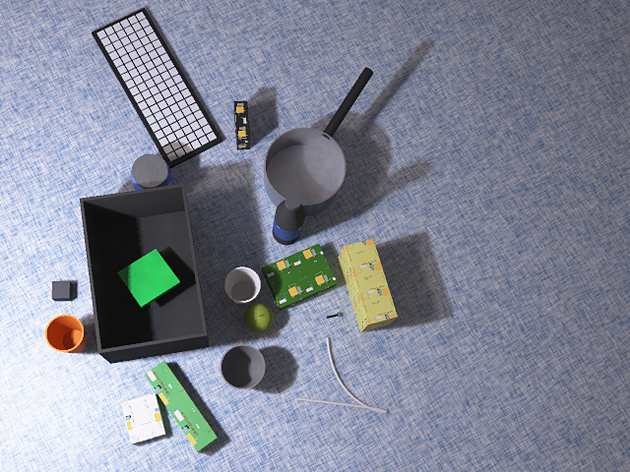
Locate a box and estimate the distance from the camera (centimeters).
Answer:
(299, 276), 183.6 centimeters

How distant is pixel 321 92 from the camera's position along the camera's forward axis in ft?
6.491

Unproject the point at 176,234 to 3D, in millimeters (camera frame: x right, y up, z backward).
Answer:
(-290, 3, -1865)

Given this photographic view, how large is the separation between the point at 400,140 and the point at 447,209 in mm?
188

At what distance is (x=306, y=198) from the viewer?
191.0cm

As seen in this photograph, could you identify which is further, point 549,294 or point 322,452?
point 549,294

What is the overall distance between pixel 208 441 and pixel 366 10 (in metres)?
1.023

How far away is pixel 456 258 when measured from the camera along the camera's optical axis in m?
1.911

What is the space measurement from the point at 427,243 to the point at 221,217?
0.445m

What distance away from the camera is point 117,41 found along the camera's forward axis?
6.386 feet

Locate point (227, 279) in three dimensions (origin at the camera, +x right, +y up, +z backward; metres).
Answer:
(-0.175, -0.088, -1.781)

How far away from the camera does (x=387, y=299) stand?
176.9 centimetres

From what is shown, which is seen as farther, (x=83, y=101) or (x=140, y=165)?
(x=83, y=101)

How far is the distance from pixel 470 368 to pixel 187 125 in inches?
31.19

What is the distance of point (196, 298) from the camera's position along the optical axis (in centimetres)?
183.5

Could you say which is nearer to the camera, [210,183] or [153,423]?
[153,423]

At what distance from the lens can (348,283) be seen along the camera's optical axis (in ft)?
6.037

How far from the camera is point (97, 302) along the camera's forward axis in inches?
66.28
